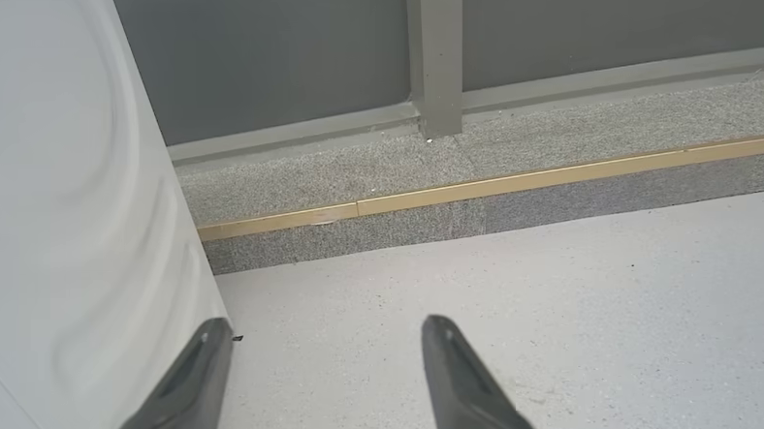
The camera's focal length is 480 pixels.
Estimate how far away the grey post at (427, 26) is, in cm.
89.7
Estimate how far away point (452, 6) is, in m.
0.86
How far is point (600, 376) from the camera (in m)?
0.62
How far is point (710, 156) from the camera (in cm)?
84.7
